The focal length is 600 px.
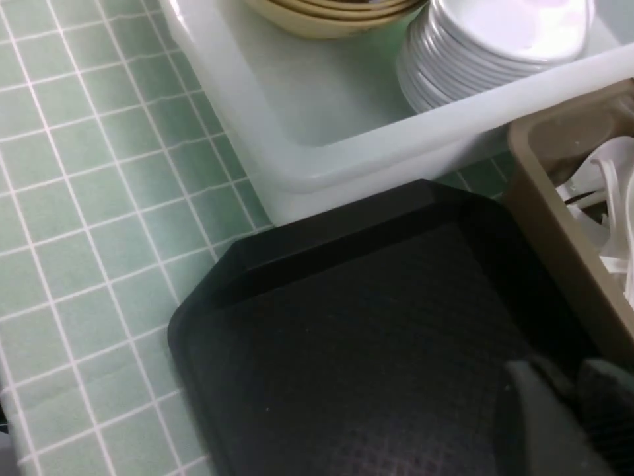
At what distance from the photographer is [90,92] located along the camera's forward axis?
0.523 metres

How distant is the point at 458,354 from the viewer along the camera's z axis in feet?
1.523

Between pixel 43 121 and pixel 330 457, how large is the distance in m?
0.351

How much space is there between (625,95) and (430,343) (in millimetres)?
273

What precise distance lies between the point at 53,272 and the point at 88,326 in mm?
50

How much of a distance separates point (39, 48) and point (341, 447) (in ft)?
1.380

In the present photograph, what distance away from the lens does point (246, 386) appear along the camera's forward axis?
42.8cm

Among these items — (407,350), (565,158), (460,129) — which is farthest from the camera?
(565,158)

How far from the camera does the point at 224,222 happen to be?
0.489 metres

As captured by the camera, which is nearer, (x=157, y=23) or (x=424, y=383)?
(x=424, y=383)

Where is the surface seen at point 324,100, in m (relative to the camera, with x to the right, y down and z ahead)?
(0.007, -0.128, 0.560)

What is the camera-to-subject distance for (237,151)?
1.635 feet

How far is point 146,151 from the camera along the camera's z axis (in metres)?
0.507

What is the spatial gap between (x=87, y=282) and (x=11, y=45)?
23.5 centimetres

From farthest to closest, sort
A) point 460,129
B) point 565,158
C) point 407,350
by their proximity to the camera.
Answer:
1. point 565,158
2. point 407,350
3. point 460,129

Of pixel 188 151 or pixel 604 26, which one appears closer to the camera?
pixel 188 151

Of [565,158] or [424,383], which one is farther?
[565,158]

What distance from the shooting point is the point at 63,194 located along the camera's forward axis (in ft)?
1.565

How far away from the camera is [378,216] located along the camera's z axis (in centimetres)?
48.0

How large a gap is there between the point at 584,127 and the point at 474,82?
0.134 meters

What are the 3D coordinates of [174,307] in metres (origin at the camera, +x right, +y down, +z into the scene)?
(-0.106, 0.052, 0.450)

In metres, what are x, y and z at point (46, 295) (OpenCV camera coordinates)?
(-0.194, 0.041, 0.440)

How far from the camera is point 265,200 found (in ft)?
1.559
